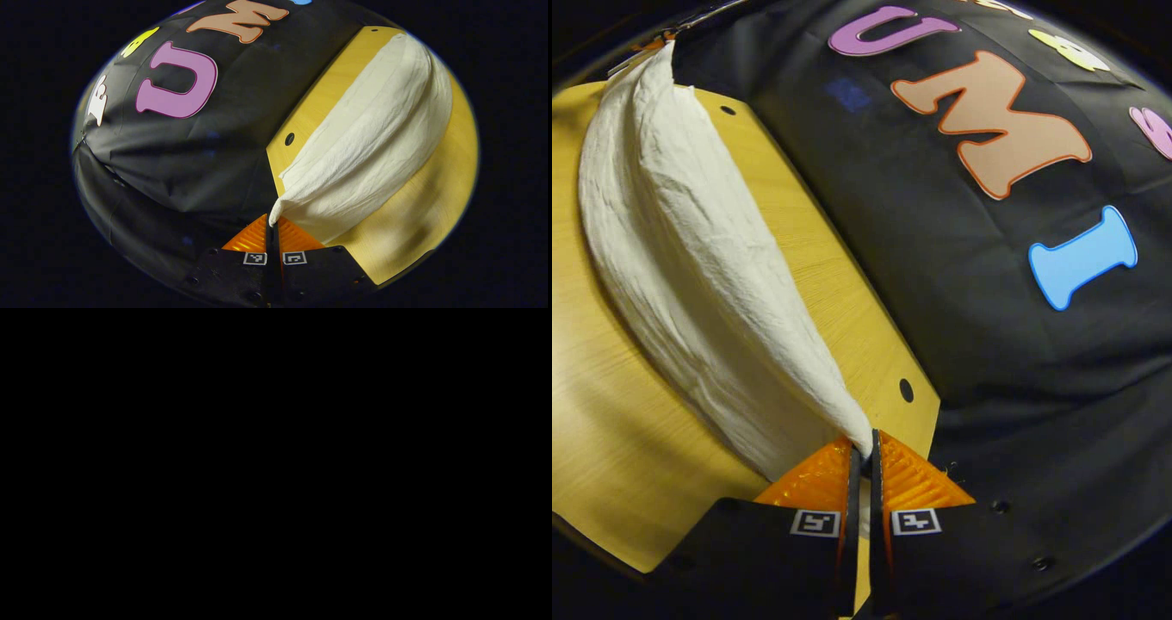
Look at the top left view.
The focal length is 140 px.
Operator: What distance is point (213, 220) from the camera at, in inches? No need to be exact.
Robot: Roughly 22 in.
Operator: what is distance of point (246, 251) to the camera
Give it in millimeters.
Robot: Roughly 67 mm.
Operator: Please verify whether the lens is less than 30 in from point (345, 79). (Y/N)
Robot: Y.
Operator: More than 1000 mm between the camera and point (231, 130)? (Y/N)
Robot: N.
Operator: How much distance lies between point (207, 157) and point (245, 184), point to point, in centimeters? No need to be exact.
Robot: Roughly 23 cm.
